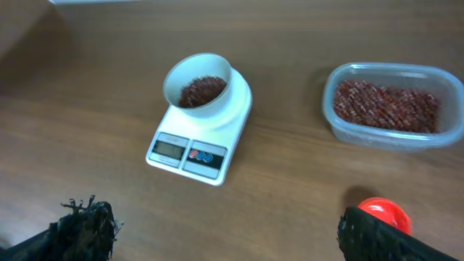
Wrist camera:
<question>How far should the hand move laterally to line up with the scale at (193, 142)? Round it. Reply in plain English.</question>
<answer>The sideways correction needed to align the end effector with the scale at (193, 142) is 6 centimetres left.</answer>
<question>How much reach is still needed along the approach axis to get level with the scale at (193, 142)? Round it. Reply in plain English.</question>
<answer>To be level with the scale at (193, 142), the gripper must still advance 29 centimetres.</answer>
